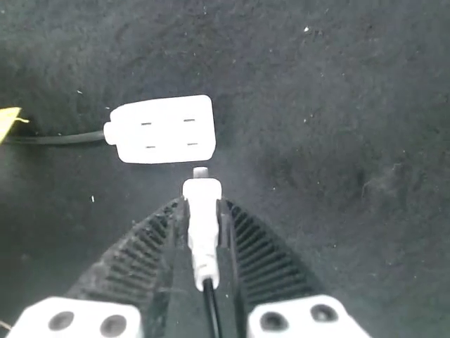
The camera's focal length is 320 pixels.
Input: Actual length of the white outlet socket, please.
[1] 3.2 inches
[2] 1.4 inches
[3] 2.1 inches
Output: 3
Input: Set the gripper width for the white outlet socket: how wide is it?
[1] 1.8 inches
[2] 1.2 inches
Output: 2
Input: From where this photo was taken, how far away is the white outlet socket?
[1] 16.9 inches
[2] 6.2 inches
[3] 12.1 inches
[4] 8.6 inches
Output: 2
Input: How far is the white two-prong plug from me, looking through this camera?
[1] 4.8 inches
[2] 7.5 inches
[3] 11.7 inches
Output: 1
